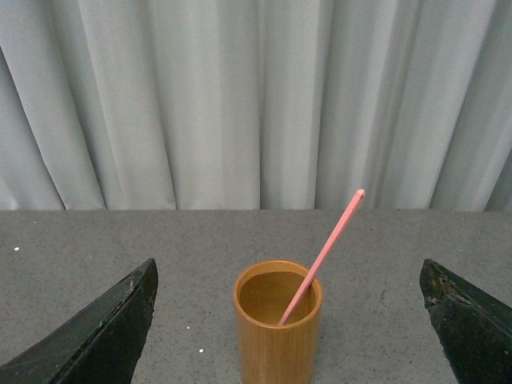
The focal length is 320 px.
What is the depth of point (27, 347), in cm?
38.0
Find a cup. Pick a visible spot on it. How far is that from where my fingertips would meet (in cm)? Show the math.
Where the fingertips would meet: pixel (281, 267), depth ~ 10.0 cm
Cup: pixel (276, 354), depth ~ 27.8 cm
Ahead = object depth - fingertip depth = 27.8 - 10.0 = 17.8 cm
Right of the fingertips ~ 1.0 cm
Down from the fingertips ~ 11.7 cm
Straight-line distance = sqrt(ahead**2 + right**2 + down**2) = sqrt(17.8**2 + 1.0**2 + 11.7**2) = 21.3 cm
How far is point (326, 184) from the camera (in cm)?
66.5
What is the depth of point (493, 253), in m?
0.527
